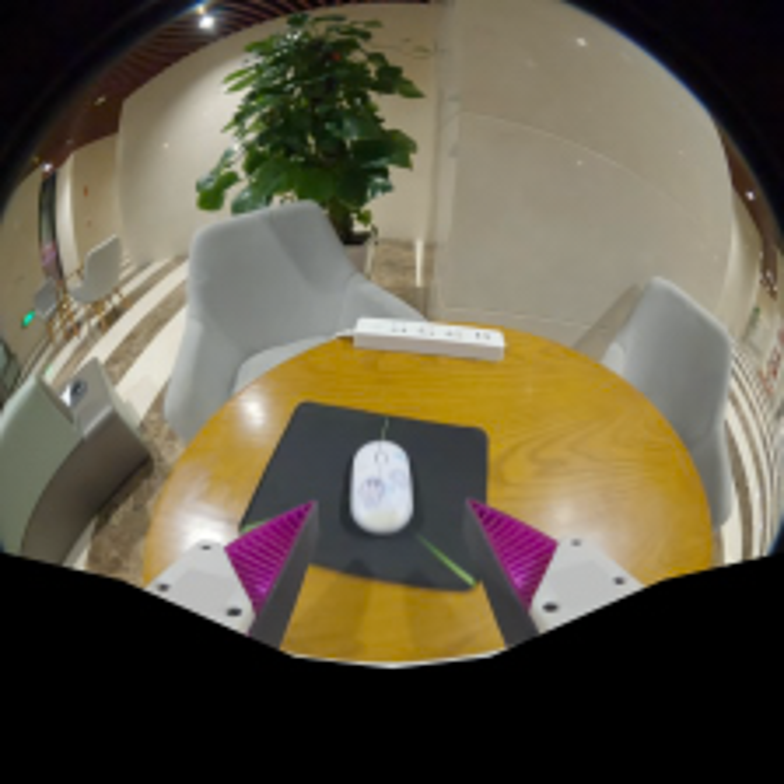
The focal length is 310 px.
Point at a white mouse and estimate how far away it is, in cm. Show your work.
Pixel: (383, 502)
Edges: (351, 488), (411, 488)
Size in pixels = 411 - 351 = 60 px
Actual size ≈ 5.8 cm
Distance from the camera = focal length · actual size / size in pixels = 310 · 5.8 / 60 = 30.0 cm
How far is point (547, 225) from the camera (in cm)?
71.0
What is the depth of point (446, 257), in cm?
84.5
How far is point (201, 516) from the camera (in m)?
0.269
